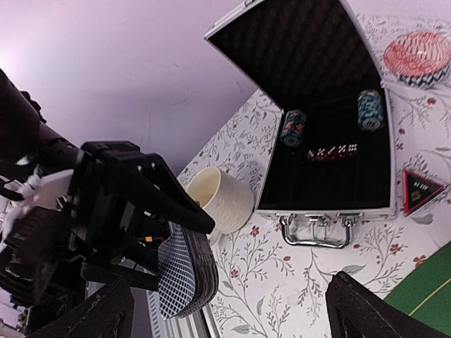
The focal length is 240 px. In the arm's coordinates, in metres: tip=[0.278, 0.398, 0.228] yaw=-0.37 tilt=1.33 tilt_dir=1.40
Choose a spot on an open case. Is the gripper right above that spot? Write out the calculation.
Open case: at (324, 211)
Going straight down, the gripper lands at: (354, 319)
Offset right in the image ≈ 0.007 m, after correcting for the viewing angle (in raw pixels, the point is left of the landing spot)
Offset up in the image ≈ 0.131 m
Image right, in the arm's axes = (cos(yaw), sin(yaw)) = (cos(-0.37), sin(-0.37)) = (0.932, -0.362)
Image up, in the arm's axes = (-sin(yaw), cos(yaw)) = (0.362, 0.932)
Move = offset right · image right + offset up · image up = 0.007 · (0.932, -0.362) + 0.131 · (0.362, 0.932) = (0.054, 0.120) m
Goal = tip + move = (0.278, 0.398) + (0.054, 0.120) = (0.332, 0.518) m
Length of the move = √(0.054² + 0.120²) = 0.132 m
Lined up (within 0.02 m)? 0.132 ≥ 0.02, so no
